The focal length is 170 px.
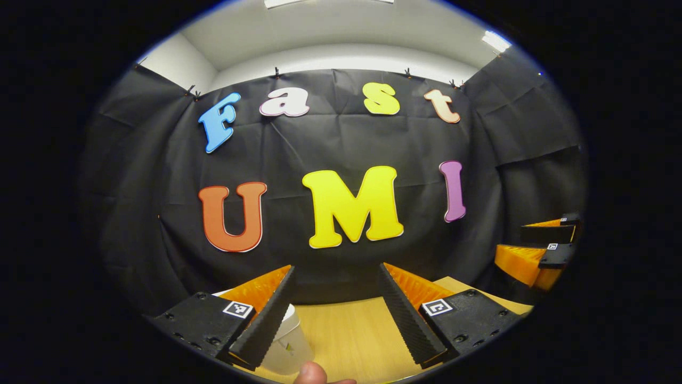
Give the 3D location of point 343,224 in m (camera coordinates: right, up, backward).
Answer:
(0.013, -0.107, -0.586)

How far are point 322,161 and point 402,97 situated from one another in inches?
20.88

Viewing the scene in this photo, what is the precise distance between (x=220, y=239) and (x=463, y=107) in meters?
1.317

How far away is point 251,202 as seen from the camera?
1.845 ft

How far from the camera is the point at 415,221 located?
1.958 feet

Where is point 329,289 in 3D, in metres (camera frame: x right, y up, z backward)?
(-0.041, -0.399, -0.567)

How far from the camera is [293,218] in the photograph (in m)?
0.575

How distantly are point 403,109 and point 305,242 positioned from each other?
75.6 cm

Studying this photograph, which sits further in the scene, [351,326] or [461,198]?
[461,198]

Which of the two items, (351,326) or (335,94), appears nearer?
(351,326)

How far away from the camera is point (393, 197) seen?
1.993 ft

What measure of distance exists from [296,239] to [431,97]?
0.957 m

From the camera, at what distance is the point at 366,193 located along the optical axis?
60.4 cm

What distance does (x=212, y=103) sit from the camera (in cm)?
58.3

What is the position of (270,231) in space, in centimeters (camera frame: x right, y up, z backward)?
(-24.5, -13.6, -56.3)

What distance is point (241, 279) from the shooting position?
1.694 ft

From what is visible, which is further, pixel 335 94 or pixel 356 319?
pixel 335 94

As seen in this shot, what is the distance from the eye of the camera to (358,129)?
0.623m

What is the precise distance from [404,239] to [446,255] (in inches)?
10.32

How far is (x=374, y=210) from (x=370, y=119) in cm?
41.4

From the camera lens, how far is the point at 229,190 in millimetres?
561
